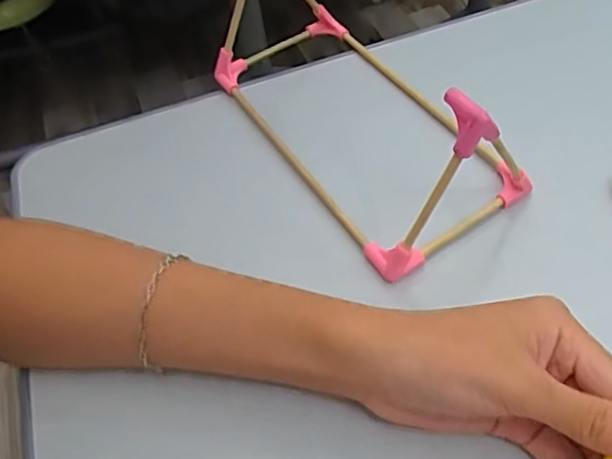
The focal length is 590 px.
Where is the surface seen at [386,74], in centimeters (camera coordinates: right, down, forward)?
(6.0, -11.4, 42.0)

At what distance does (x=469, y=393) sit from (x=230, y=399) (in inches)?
4.87

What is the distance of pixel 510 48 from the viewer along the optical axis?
448mm

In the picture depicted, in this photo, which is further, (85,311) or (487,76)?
(487,76)

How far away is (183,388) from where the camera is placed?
0.311 m

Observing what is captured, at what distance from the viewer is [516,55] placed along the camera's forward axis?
448 millimetres

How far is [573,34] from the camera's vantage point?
432 millimetres

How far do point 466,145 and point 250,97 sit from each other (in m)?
0.211

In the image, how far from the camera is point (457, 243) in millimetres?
337

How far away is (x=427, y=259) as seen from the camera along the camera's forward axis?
1.092 feet

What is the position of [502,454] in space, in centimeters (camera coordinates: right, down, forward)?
(9.0, 10.1, 26.8)

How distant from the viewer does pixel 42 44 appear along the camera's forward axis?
147.1 cm

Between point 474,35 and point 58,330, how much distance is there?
1.157 feet

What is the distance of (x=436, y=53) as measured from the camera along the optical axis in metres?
0.450

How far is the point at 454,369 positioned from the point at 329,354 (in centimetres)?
5.4

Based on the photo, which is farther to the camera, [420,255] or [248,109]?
[248,109]

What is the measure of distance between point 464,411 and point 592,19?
33.7 centimetres

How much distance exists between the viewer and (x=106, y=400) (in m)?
0.317

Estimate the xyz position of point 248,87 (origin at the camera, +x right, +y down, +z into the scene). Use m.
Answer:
(-0.040, -0.105, 0.438)

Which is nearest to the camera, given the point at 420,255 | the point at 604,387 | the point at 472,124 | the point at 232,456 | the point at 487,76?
the point at 604,387

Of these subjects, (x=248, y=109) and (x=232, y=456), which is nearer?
(x=232, y=456)

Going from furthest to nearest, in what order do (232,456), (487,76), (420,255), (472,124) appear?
(487,76) → (420,255) → (232,456) → (472,124)

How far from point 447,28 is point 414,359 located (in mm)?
304
